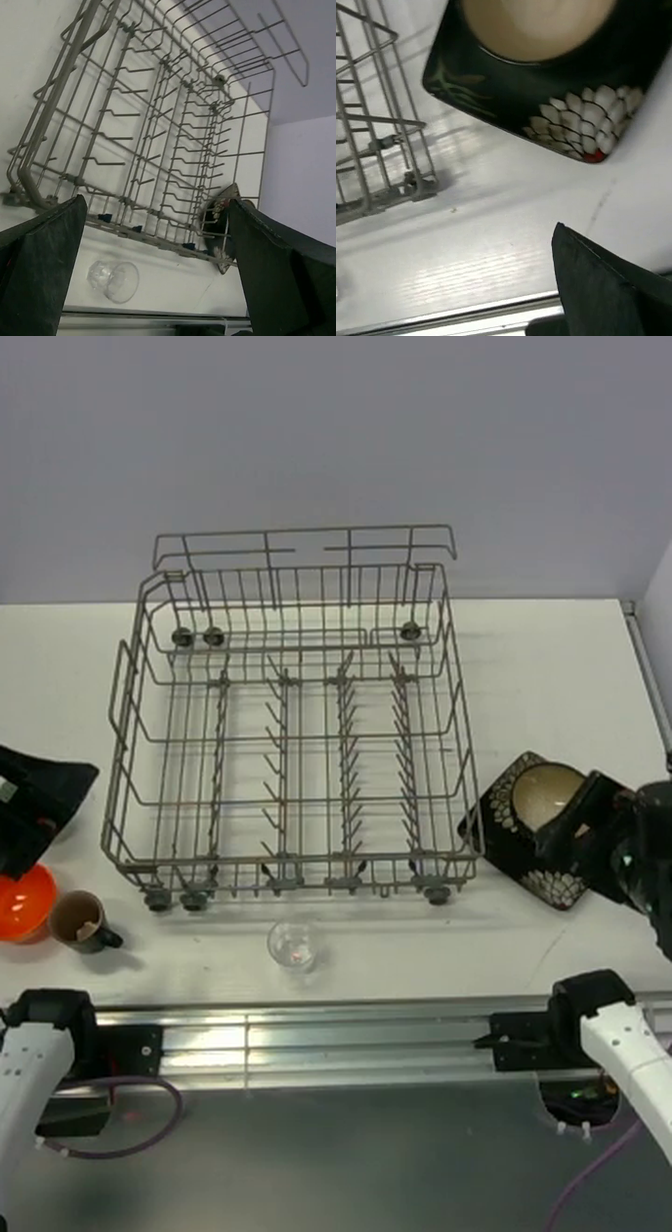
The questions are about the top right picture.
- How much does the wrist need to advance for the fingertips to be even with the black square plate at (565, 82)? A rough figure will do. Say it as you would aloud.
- nineteen centimetres
